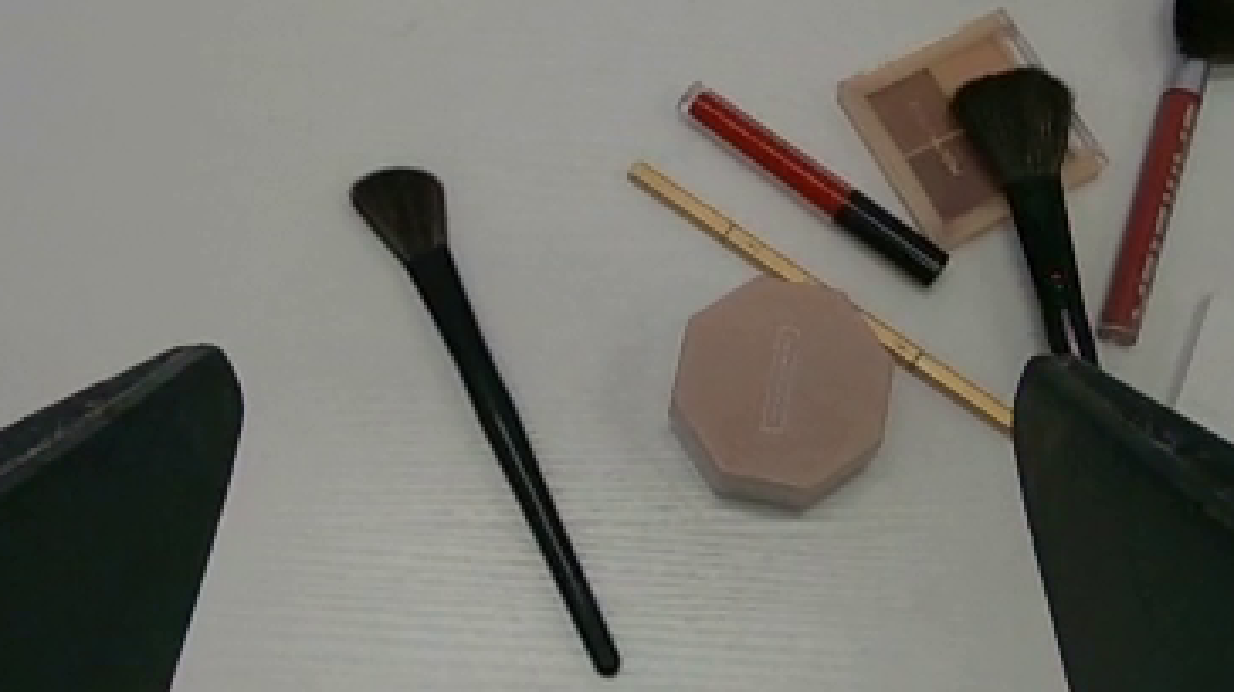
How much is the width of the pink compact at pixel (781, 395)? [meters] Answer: about 0.063 meters
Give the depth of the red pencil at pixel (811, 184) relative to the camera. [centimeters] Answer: about 43.3 centimeters
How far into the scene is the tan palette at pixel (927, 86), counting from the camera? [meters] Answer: about 0.450 meters
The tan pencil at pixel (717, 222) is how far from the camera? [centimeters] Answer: about 43.3 centimeters
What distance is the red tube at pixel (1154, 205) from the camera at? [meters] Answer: about 0.431 meters
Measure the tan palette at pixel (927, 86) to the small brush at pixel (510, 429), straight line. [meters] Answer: about 0.180 meters
